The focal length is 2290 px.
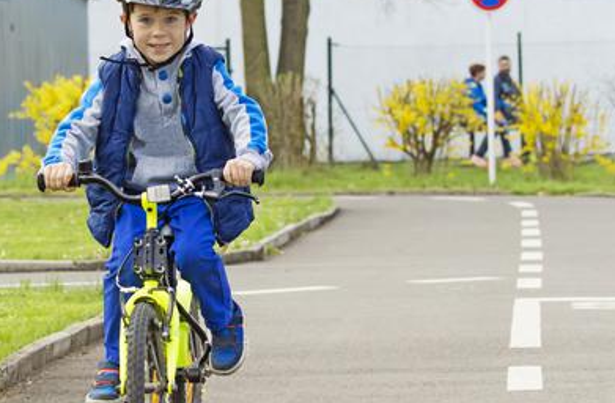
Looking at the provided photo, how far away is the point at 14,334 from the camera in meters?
11.8

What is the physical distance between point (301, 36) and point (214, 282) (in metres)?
26.3

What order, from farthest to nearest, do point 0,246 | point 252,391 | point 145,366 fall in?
1. point 0,246
2. point 252,391
3. point 145,366

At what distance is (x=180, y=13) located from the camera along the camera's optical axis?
8172mm

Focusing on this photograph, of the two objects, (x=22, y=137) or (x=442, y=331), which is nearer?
(x=442, y=331)

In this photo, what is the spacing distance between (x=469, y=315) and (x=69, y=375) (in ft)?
10.4

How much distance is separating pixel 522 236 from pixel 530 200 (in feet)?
21.1

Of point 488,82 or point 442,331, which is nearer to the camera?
point 442,331

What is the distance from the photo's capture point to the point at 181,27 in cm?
818

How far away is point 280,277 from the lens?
16.6m

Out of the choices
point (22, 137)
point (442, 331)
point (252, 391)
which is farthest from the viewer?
point (22, 137)

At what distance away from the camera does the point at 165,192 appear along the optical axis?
7.79 meters

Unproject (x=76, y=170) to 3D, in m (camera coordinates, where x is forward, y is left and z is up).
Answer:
(7.84, 0.79, 0.10)

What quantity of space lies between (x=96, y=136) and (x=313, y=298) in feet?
21.8

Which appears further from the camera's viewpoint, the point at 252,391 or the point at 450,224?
the point at 450,224

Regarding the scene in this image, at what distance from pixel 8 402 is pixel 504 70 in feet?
80.9

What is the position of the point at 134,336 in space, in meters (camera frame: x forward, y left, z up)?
(7.58, 0.57, -0.44)

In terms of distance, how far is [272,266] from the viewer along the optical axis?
17893 mm

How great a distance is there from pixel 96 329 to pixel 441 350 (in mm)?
2045

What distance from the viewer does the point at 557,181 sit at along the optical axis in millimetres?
29535

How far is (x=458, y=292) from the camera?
1491 centimetres

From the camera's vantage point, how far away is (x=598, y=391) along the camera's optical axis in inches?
382

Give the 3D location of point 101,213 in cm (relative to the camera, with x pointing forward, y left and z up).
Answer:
(821, 74, -4)
